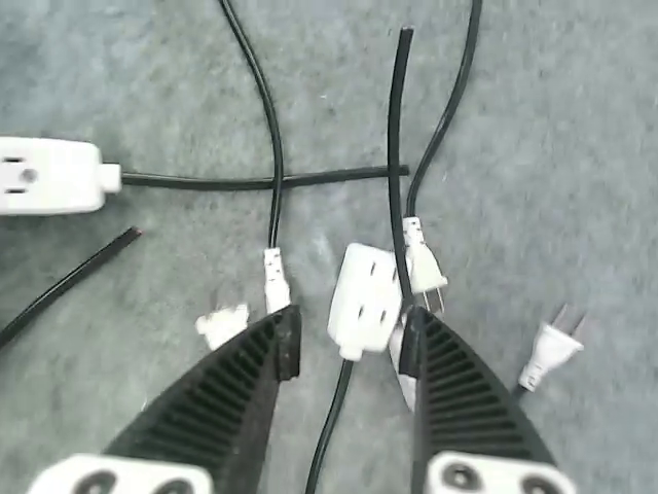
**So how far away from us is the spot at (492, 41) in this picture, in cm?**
Roughly 24.5 centimetres

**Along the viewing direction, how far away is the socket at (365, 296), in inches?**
Roughly 8.7 inches

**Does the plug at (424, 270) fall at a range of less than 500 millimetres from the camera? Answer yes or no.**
Yes

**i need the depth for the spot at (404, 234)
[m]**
Roughly 0.239 metres

